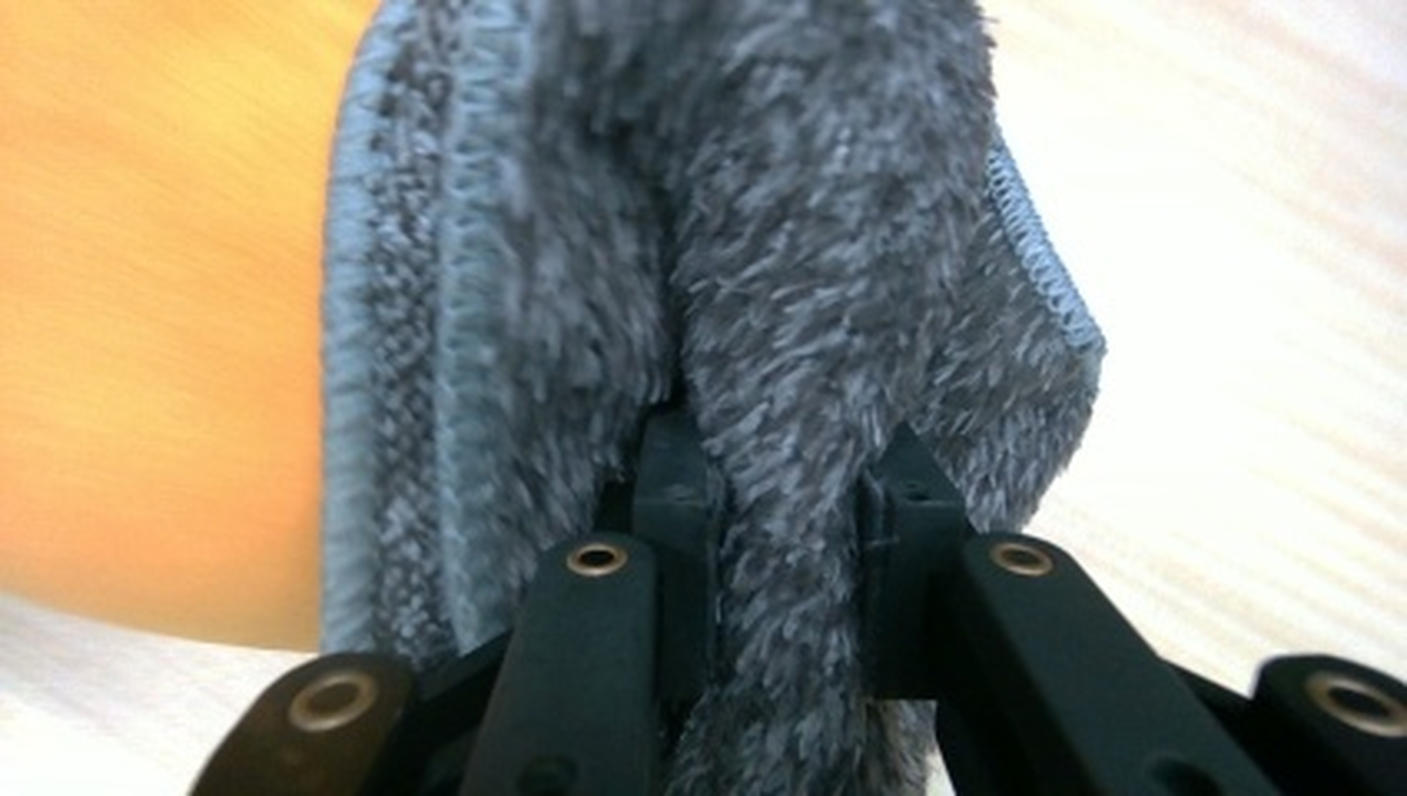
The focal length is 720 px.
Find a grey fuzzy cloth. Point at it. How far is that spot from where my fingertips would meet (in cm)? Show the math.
Where the fingertips would meet: pixel (759, 439), depth: about 11.2 cm
Grey fuzzy cloth: pixel (665, 187), depth: about 7.8 cm
Ahead = object depth - fingertip depth = 7.8 - 11.2 = -3.4 cm
Right of the fingertips: about -1.3 cm
Down from the fingertips: about -2.9 cm
Distance = sqrt(ahead^2 + right^2 + down^2) = sqrt((-3.4)^2 + (-1.3)^2 + (-2.9)^2) = 4.7 cm
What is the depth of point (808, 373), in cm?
7.7
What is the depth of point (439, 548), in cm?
8.0
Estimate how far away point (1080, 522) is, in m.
0.176
